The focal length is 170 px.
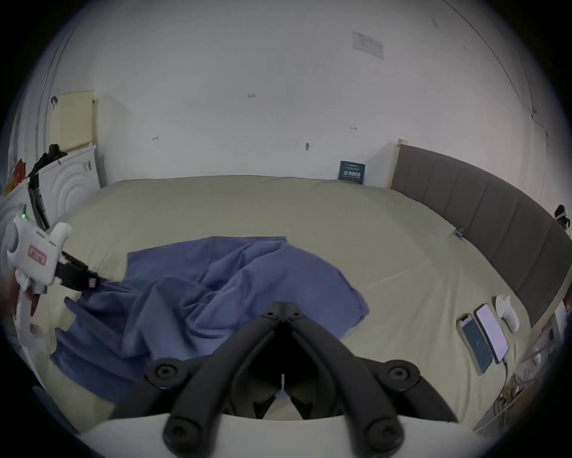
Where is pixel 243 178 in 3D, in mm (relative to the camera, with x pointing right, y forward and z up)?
(-223, 849, 270)

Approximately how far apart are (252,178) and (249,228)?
516 mm

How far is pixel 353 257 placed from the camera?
34.2 centimetres

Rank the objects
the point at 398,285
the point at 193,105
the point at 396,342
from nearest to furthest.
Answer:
the point at 396,342, the point at 398,285, the point at 193,105

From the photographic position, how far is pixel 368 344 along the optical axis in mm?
184

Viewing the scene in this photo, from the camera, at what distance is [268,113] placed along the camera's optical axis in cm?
79.4

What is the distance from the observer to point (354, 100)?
761 millimetres

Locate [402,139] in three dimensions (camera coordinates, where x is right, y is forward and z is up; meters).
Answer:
(0.796, 0.871, 0.614)

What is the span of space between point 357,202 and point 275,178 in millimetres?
457

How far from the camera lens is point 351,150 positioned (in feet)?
3.024

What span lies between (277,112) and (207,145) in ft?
1.460

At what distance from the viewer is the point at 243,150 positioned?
0.889m

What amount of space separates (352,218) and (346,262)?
22.3cm

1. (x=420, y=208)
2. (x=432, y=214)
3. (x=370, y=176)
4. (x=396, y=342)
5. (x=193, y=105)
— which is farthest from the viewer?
(x=370, y=176)

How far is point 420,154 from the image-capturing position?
66.7cm

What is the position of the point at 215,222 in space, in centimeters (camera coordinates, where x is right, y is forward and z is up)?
(-18.8, 42.6, 1.9)

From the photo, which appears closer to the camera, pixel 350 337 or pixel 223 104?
pixel 350 337

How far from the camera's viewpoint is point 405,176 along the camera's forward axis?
802mm

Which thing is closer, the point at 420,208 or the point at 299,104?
the point at 420,208

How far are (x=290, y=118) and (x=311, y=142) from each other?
0.188 meters

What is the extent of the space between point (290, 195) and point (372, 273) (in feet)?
1.416

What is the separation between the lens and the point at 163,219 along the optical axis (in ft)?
1.364

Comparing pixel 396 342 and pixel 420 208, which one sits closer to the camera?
pixel 396 342
